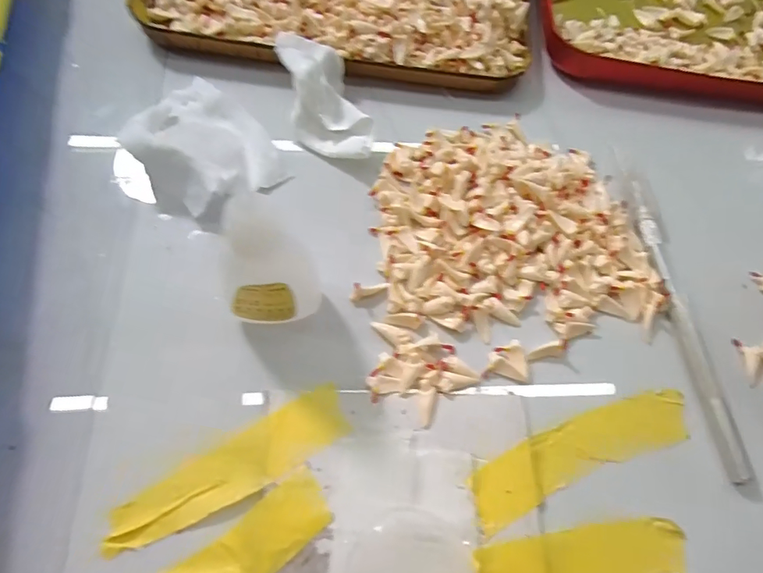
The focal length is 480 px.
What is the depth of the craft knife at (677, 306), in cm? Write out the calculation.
Edge pixels: (614, 147), (745, 485)
Actual size across the view ≈ 15.3 cm
Apparent size = √((745 - 614)² + (485 - 147)²) = 362 px
Depth = focal length · actual size / apparent size = 480 · 15.3 / 362 = 20.3 cm
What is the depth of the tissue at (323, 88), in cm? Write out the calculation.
Edge pixels: (312, 40), (340, 158)
Actual size across the view ≈ 5.6 cm
Apparent size = √((340 - 312)² + (158 - 40)²) = 121 px
Depth = focal length · actual size / apparent size = 480 · 5.6 / 121 = 22.2 cm
